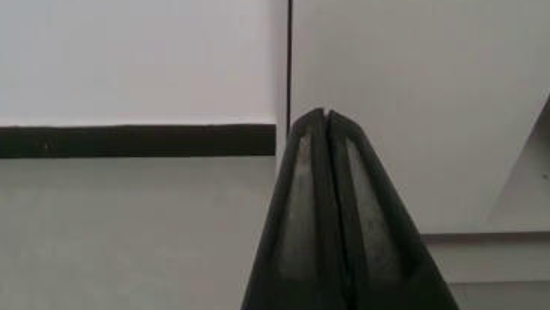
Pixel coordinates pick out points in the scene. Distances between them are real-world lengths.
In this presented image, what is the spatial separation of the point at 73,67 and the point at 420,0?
465 mm

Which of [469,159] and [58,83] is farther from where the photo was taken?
[58,83]

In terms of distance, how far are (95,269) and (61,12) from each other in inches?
12.29

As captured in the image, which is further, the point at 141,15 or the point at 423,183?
the point at 141,15

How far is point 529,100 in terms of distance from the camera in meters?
0.38

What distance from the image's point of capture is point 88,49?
1.997ft

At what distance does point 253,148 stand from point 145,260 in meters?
0.21

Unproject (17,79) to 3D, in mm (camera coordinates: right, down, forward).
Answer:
(-330, -97, 637)

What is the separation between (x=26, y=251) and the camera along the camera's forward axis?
0.64m

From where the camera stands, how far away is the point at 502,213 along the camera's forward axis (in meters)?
0.53

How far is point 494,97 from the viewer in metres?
0.38

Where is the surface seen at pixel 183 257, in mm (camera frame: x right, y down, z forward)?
(-115, 130, 628)

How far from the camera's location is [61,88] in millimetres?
646

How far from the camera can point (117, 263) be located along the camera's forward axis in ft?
2.05

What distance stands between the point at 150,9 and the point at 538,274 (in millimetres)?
571

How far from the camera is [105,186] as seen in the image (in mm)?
693

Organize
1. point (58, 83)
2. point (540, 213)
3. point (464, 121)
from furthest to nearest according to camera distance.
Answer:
point (58, 83) → point (540, 213) → point (464, 121)

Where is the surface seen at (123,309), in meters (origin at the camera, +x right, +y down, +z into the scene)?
(-0.179, 0.182, 0.590)

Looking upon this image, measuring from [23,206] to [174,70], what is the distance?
28.0cm

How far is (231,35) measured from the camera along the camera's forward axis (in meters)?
0.60

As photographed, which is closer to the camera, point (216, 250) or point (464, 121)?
point (464, 121)

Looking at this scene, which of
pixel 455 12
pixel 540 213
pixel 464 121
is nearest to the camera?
pixel 455 12

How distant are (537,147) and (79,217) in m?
0.59
